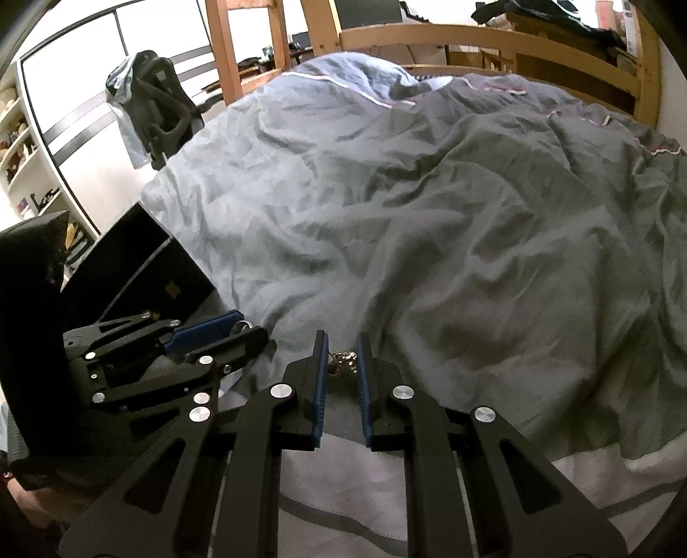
Q: Relative to the camera, is the point at x=356, y=312 nearer than the point at x=506, y=417?
A: No.
Q: How far into the scene is the point at x=379, y=400, counting from the camera?
A: 7.6 cm.
Q: Of the point at x=561, y=222 and the point at x=199, y=366, which sits deeper in the scene?
A: The point at x=561, y=222.
Q: Could you estimate how far the point at x=397, y=348 is from the camera?
A: 14.3 cm.
Q: How far does the camera sit from the point at x=520, y=350?
A: 11.4 cm.
Q: how far is it the point at x=379, y=400 to the point at x=561, y=222
A: 17.3 cm.
Q: Between the point at x=520, y=350 and the point at x=397, y=348, how far is it?
A: 6.9 cm.
